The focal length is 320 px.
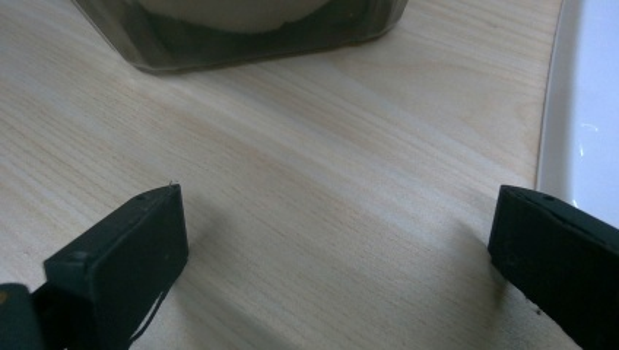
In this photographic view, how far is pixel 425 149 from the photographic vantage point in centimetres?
11.3

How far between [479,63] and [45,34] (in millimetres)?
191

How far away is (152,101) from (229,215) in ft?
0.194

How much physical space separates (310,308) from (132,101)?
0.102 metres

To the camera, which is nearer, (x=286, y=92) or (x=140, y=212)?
(x=140, y=212)

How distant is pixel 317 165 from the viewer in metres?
0.111

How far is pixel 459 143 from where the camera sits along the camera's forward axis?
0.376ft

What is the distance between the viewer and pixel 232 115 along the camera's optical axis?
4.74 inches

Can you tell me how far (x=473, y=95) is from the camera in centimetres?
12.5

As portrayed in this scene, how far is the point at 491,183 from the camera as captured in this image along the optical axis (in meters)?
0.107

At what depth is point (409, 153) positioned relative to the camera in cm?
11.3

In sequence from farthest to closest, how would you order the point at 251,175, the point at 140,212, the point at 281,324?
the point at 251,175 > the point at 281,324 > the point at 140,212

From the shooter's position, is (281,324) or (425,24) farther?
(425,24)

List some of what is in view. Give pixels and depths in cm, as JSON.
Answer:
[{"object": "white lid", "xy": [583, 124], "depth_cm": 11.1}]

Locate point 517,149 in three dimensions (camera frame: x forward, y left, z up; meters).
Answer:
(0.113, -0.075, 0.009)

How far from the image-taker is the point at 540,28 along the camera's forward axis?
0.469ft

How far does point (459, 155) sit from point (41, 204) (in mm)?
143

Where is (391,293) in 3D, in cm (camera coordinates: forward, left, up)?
(9.1, -2.4, -3.4)
